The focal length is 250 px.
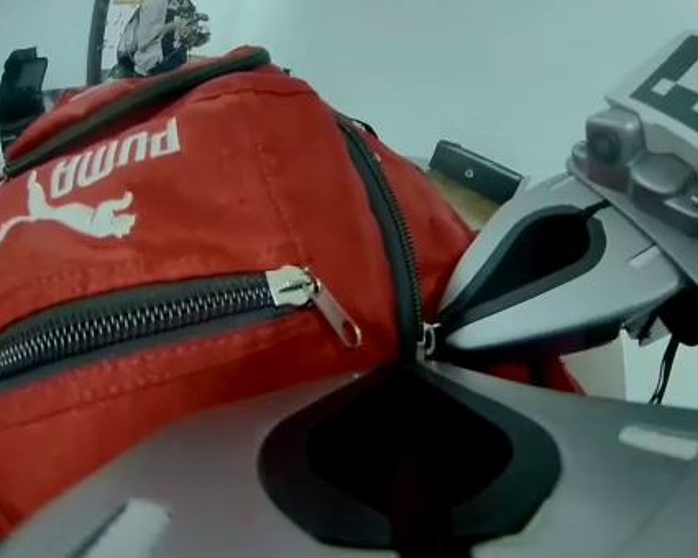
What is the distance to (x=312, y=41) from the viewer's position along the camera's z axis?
1.10 m

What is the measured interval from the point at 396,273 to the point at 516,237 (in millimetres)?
71

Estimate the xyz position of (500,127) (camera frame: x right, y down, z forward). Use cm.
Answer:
(47.8, -48.6, 60.9)

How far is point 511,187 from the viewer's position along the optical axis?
0.50 m

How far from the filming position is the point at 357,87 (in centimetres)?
98.5

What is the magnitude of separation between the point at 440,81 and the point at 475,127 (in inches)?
9.17

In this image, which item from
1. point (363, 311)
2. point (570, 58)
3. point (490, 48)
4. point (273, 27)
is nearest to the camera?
point (363, 311)

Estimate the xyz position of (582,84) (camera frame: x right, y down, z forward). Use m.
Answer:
(0.638, -0.533, 0.371)

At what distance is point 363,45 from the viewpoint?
0.87 meters

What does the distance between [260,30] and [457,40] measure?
78.28 inches

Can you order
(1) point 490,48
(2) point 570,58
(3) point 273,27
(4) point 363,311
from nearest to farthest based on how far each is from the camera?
(4) point 363,311 < (2) point 570,58 < (1) point 490,48 < (3) point 273,27

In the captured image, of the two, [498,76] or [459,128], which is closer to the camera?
[498,76]

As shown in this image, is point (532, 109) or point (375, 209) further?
point (532, 109)

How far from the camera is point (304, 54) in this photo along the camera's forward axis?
3.892 feet

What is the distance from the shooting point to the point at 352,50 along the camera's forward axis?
0.92m

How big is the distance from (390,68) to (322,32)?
25.32 inches

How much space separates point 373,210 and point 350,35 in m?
1.40

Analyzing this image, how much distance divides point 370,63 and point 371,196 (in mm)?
1193

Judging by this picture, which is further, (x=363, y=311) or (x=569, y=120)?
(x=569, y=120)

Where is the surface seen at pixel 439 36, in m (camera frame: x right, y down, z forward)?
(0.304, -0.893, 0.615)

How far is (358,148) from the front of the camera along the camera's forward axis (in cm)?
13.7

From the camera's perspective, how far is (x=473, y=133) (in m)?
0.68

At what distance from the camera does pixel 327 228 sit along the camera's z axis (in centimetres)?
13.0
